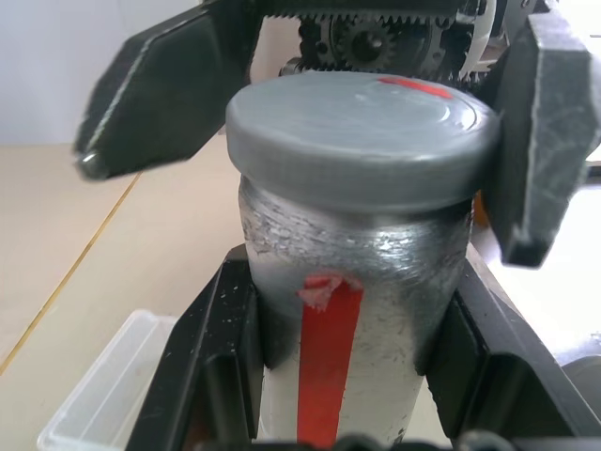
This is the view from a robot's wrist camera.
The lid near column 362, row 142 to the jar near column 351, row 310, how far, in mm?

Around 27 millimeters

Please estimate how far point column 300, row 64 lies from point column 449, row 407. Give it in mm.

Around 101 millimeters

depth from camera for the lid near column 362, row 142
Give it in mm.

Around 51 millimeters

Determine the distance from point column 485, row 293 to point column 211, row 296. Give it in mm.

Around 51 millimeters

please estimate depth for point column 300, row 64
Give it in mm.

Around 115 millimeters

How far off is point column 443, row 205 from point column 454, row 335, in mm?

Around 28 millimeters

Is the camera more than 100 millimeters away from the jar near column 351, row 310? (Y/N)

N

